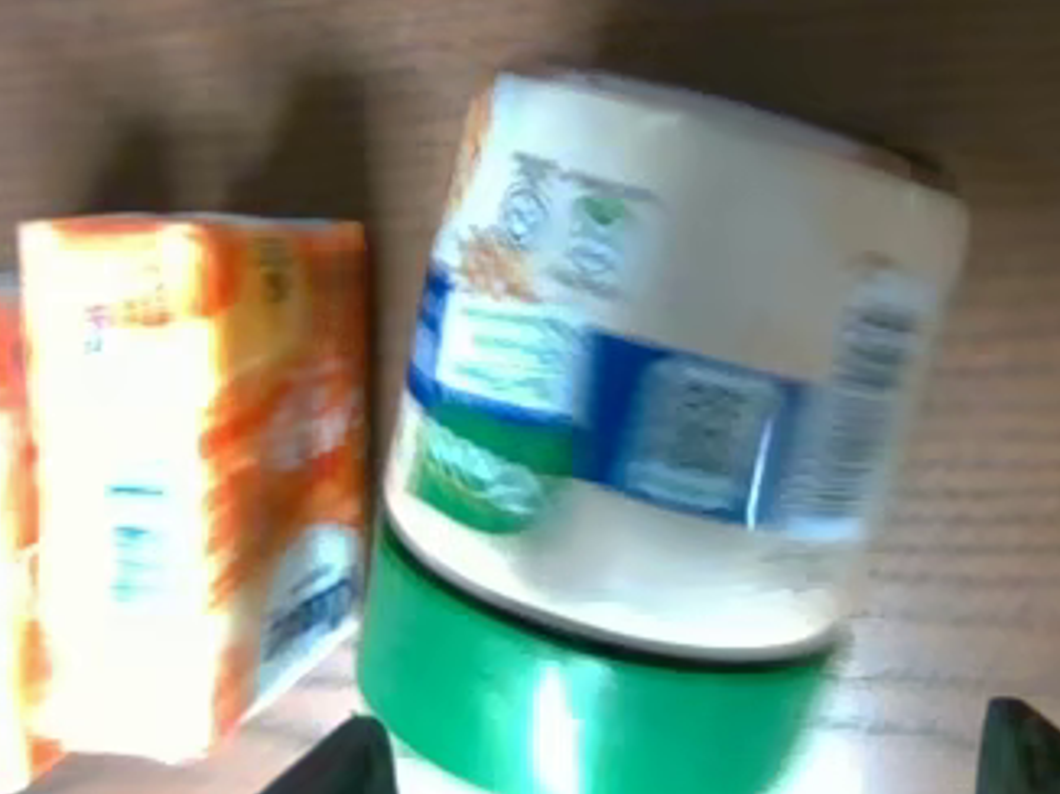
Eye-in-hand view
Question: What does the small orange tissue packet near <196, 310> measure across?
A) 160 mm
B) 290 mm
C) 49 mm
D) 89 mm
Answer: C

